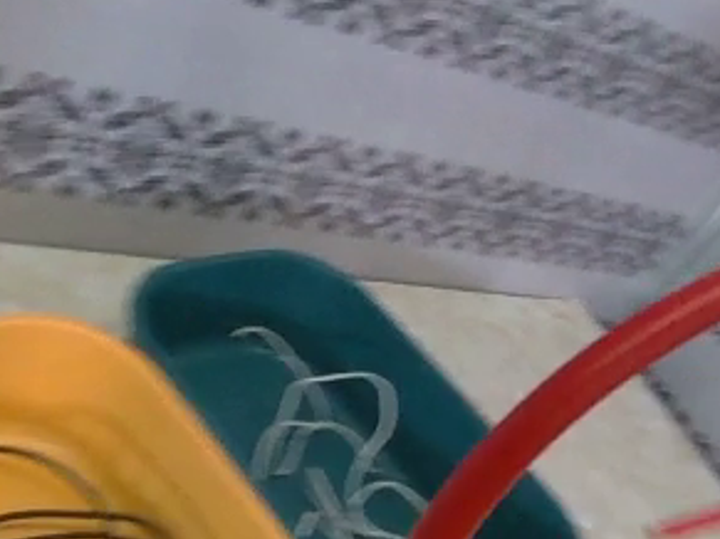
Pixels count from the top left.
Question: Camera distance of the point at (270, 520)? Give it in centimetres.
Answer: ~38.3 centimetres

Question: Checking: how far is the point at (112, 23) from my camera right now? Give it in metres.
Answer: ~0.480 metres

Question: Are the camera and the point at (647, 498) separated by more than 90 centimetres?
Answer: No

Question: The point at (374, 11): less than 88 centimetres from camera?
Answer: Yes

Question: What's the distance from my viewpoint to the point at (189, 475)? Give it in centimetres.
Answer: ~40.3 centimetres

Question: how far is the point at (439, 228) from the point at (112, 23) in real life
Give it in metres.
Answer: ~0.293 metres

